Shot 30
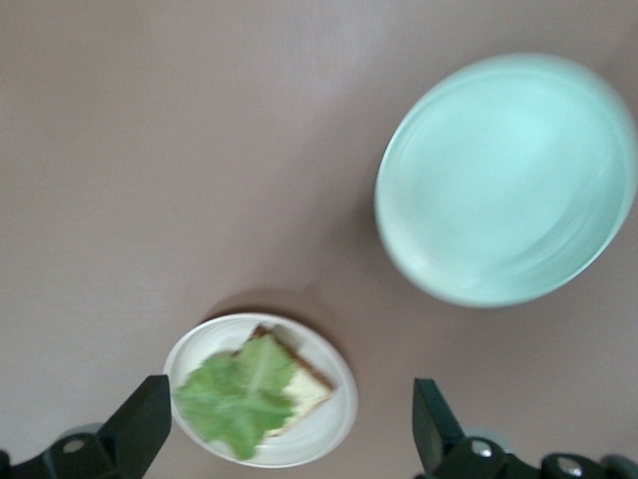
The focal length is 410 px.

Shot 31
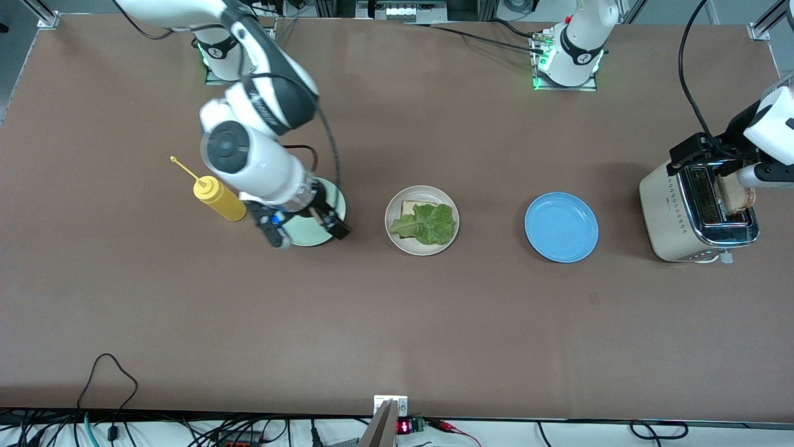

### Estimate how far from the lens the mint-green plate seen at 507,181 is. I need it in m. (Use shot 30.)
0.342

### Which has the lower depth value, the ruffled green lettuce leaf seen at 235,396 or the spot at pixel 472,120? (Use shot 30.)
spot at pixel 472,120

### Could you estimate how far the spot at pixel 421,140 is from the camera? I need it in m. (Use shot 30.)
0.333

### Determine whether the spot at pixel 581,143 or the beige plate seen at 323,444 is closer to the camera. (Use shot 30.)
spot at pixel 581,143

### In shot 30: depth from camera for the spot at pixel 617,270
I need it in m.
0.365

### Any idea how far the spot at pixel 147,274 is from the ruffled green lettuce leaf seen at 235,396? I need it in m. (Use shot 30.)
0.154

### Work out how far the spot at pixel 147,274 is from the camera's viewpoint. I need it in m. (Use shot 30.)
0.416

